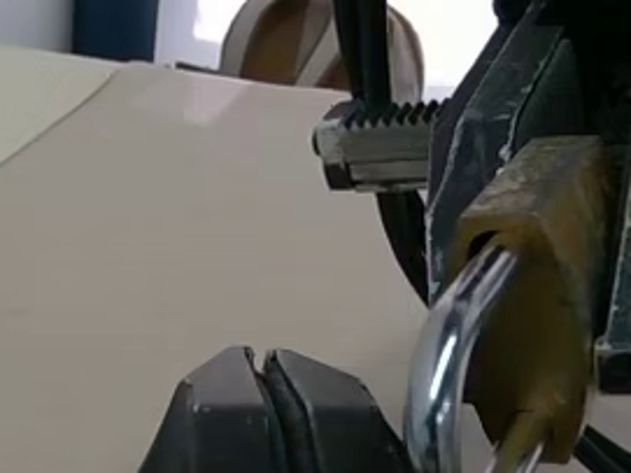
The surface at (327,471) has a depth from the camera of 7 centimeters.
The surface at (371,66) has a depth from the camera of 17 centimeters.
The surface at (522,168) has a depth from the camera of 10 centimeters.
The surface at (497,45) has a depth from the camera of 14 centimeters.
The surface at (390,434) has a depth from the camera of 7 centimeters.
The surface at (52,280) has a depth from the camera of 36 centimeters.
